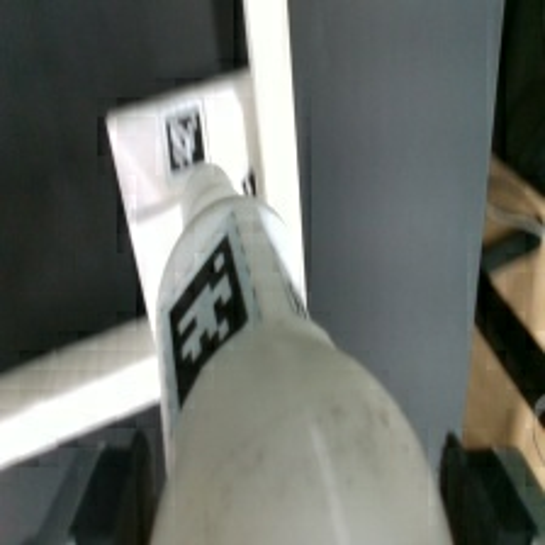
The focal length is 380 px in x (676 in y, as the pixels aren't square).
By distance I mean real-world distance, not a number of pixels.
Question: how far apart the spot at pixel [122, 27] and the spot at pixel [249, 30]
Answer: Approximately 74 millimeters.

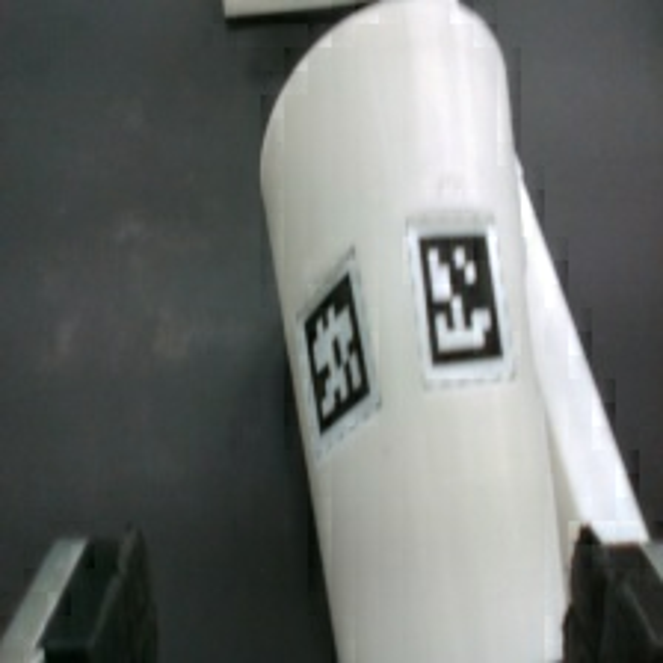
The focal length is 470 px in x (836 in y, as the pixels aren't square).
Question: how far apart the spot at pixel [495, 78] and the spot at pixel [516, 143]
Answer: Approximately 114 millimeters.

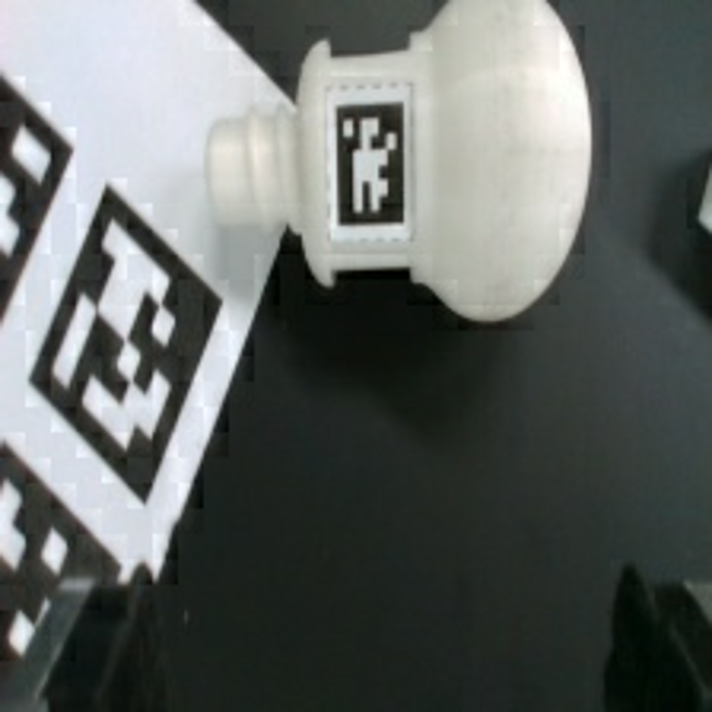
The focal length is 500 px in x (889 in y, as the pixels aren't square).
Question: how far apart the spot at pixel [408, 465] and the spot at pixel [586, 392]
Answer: Approximately 71 millimeters.

